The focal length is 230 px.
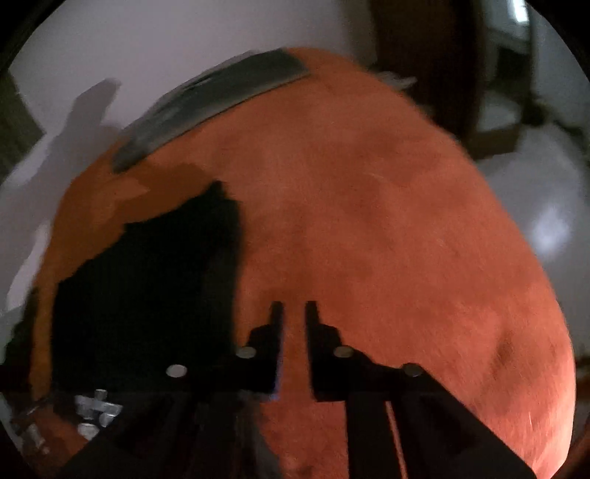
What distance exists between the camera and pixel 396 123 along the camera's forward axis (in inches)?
9.20

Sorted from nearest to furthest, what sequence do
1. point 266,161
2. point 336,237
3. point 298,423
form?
point 298,423
point 336,237
point 266,161

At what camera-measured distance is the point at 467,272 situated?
0.465 feet

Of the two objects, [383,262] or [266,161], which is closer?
[383,262]

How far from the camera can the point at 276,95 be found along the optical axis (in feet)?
1.140

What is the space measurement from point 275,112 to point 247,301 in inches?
11.46

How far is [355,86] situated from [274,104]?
14.3cm

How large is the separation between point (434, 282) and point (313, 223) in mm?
115

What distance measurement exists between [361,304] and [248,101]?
41.0 cm

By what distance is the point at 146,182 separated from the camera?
1.110ft

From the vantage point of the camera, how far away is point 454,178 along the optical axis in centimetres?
18.0

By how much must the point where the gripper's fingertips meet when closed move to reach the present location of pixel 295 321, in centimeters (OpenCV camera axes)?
(0.0, 1.9, 4.0)

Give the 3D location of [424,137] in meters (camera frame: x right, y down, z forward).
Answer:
(0.153, -0.130, 0.212)

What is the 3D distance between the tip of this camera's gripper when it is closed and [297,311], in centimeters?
4.4

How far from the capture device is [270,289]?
0.605ft

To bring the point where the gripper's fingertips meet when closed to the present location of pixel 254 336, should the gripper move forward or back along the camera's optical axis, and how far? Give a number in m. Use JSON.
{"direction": "back", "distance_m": 0.031}

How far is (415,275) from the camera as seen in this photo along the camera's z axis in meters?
0.156

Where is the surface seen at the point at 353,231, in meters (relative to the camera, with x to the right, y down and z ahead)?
(0.050, -0.014, 0.188)

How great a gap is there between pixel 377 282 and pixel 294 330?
7.4cm

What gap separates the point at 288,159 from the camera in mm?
250

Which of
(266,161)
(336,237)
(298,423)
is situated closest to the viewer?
(298,423)

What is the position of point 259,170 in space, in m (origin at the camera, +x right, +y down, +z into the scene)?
(-0.040, -0.092, 0.255)

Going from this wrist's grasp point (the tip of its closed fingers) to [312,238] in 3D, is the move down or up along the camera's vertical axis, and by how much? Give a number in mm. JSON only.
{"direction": "up", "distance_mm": 45}

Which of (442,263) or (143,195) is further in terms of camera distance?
(143,195)

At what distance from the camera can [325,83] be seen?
0.329 meters

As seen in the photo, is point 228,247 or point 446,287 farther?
point 228,247
